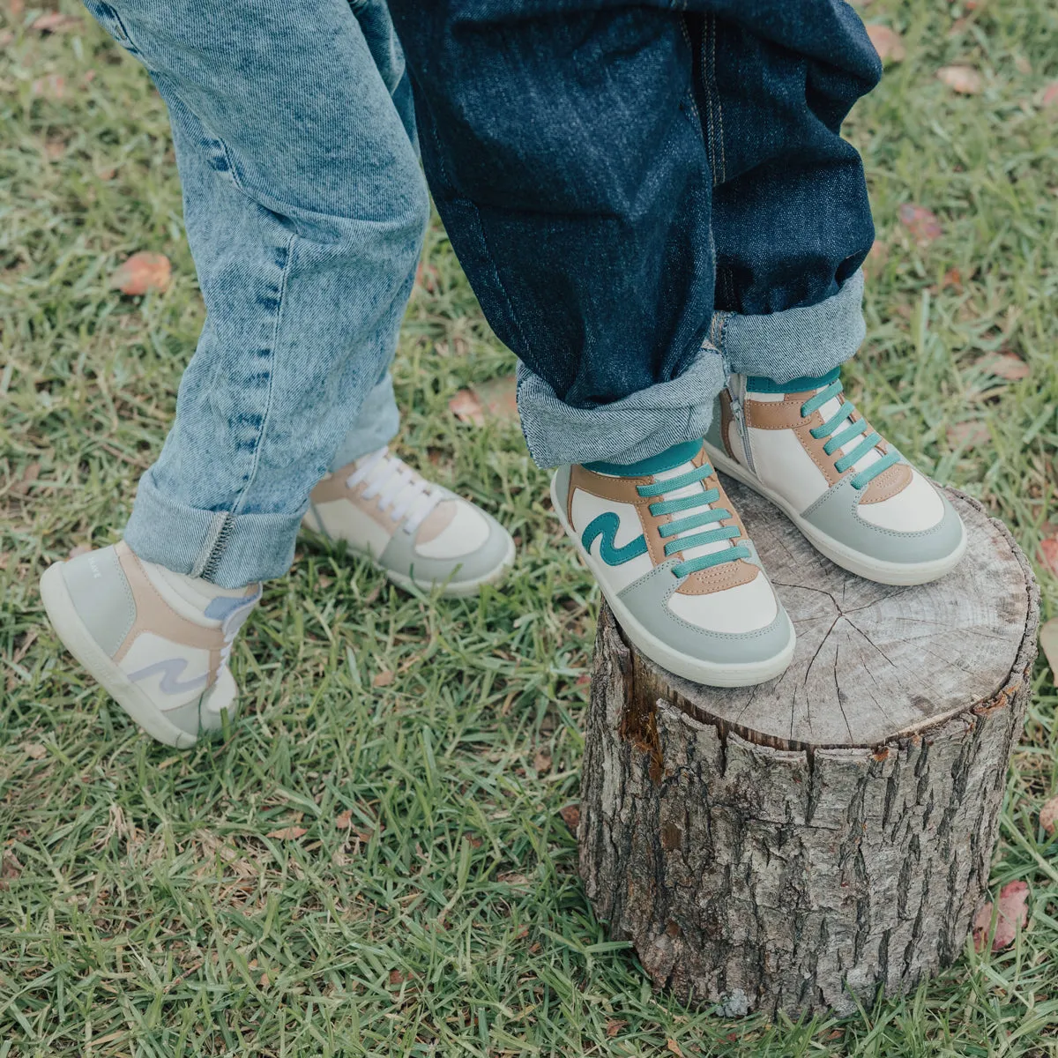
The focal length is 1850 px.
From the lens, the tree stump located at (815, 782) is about 0.858 metres away.
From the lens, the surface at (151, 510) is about 0.983 metres away.
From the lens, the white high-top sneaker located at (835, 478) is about 0.928 metres away.
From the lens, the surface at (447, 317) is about 1.355 metres away.
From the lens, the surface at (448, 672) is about 1.117 metres away.
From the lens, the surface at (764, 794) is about 0.868 metres away.
